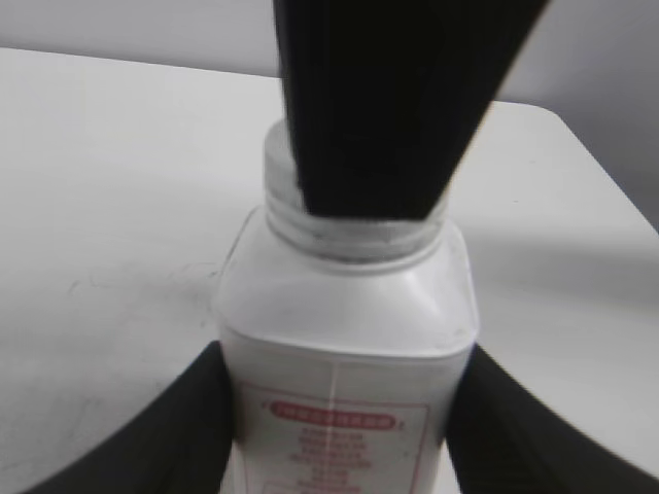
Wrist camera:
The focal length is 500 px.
Prompt: Camera-to-bottle at (345, 349) range?
[a] 96 mm [b] 198 mm
Response: [a] 96 mm

Prompt: Could you estimate how far point (491, 193) is from the camera?
[a] 523 mm [b] 366 mm
Response: [b] 366 mm

Prompt: Where along the depth axis is point (465, 171), counting from the camera?
[a] 802 mm [b] 3345 mm [c] 1638 mm [d] 393 mm
Response: [d] 393 mm

Prompt: Camera-to-point (166, 49) range?
[a] 531 mm [b] 1066 mm [c] 264 mm
Response: [a] 531 mm

Prompt: From this vantage point, how far off is point (407, 422)?
[a] 221 mm [b] 105 mm
Response: [b] 105 mm

Prompt: Okay, point (234, 327) versus point (164, 326): which one's closer to the camera?
[a] point (234, 327) [b] point (164, 326)
Response: [a] point (234, 327)

